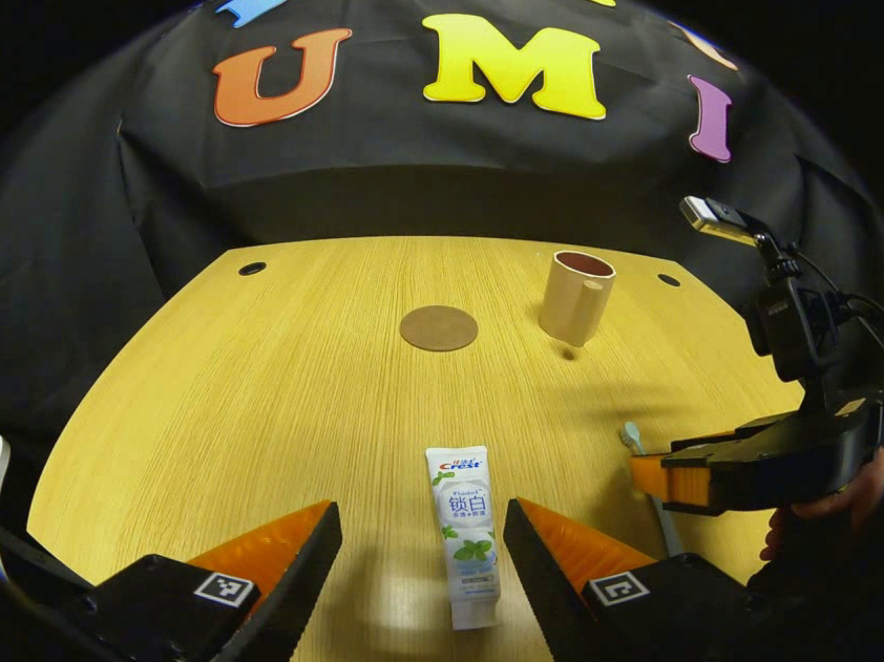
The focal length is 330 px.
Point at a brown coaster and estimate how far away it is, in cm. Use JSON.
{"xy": [438, 328], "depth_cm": 34.5}
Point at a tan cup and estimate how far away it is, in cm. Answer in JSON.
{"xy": [579, 290], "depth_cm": 28.5}
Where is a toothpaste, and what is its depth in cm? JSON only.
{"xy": [457, 465], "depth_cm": 21.4}
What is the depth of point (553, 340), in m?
0.338
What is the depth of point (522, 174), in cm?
46.4
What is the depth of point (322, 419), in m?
0.255
